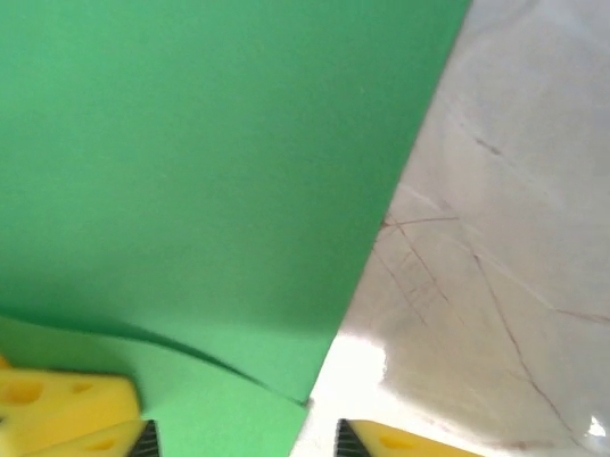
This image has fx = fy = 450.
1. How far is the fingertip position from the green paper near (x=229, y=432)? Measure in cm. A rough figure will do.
4 centimeters
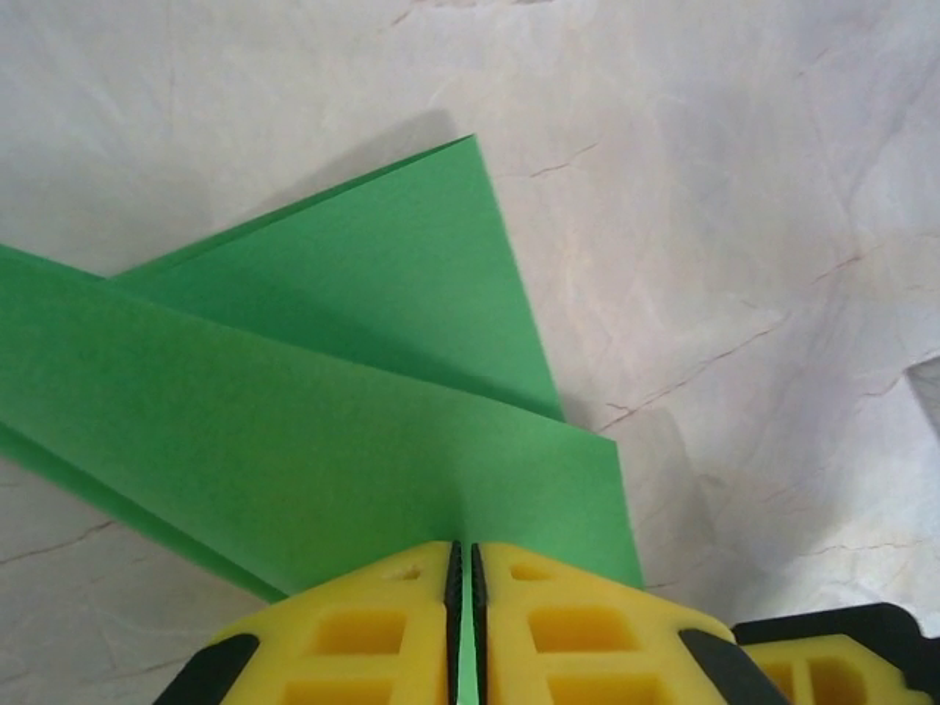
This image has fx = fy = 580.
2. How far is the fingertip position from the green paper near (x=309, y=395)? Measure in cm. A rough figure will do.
4 centimeters
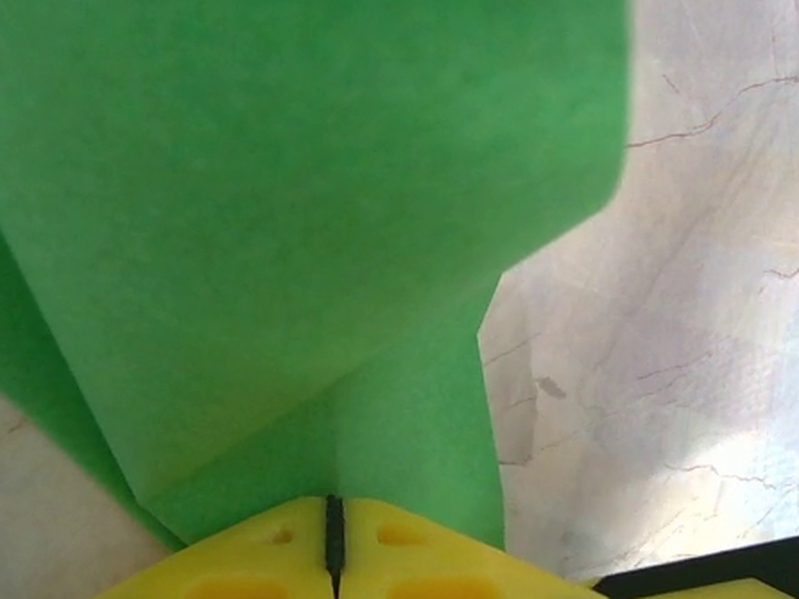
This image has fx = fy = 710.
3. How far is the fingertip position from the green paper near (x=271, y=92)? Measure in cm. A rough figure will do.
6 centimeters
